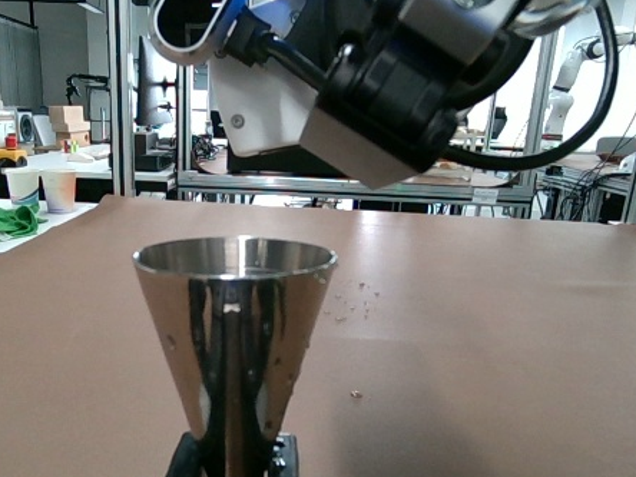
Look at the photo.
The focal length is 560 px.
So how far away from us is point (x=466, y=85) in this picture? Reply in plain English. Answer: Point (x=466, y=85) sits about 21.2 cm away.
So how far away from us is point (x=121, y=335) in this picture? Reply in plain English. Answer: Point (x=121, y=335) sits about 51.5 cm away.
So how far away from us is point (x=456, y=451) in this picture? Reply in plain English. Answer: Point (x=456, y=451) sits about 37.2 cm away.
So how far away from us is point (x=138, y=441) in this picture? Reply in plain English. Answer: Point (x=138, y=441) sits about 35.0 cm away.
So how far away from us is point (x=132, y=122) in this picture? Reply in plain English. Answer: Point (x=132, y=122) sits about 123.1 cm away.
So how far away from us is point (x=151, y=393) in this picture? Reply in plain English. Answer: Point (x=151, y=393) sits about 41.5 cm away.
